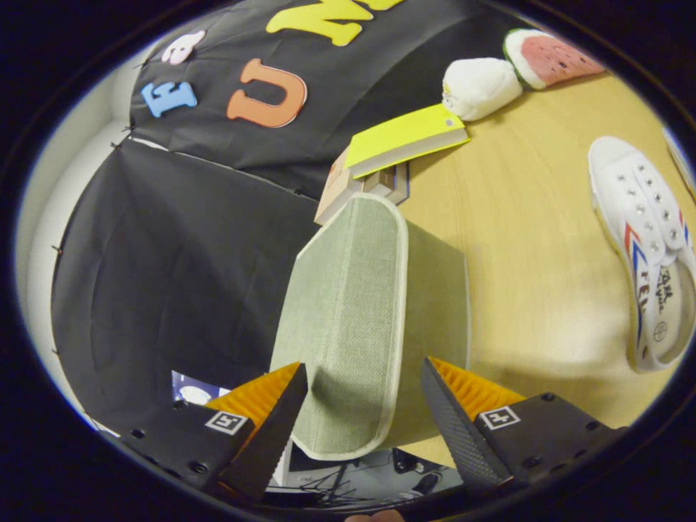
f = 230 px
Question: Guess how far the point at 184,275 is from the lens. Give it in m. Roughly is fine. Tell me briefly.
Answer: I'd say 0.78 m.

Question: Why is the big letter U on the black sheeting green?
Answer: It isn't green; the U is orange.

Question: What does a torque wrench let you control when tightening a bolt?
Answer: How much turning force is applied.

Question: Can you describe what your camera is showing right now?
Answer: My two gripper fingers, black with orange inner parts, are on either side of a pale green fabric-covered object. Around it on a light wood surface are a bright yellow item on a stack, a white bundle, a watermelon-slice item and a white sneaker. Behind them is black sheeting with colorful letters on it.

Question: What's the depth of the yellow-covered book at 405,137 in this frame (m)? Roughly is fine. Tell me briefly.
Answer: Maybe 0.39 m.

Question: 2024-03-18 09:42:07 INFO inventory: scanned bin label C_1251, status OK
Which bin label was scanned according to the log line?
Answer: C_1251

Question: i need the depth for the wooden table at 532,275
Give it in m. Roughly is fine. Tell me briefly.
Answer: Somewhere near 0.18 m.

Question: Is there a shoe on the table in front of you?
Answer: Yes, there is.

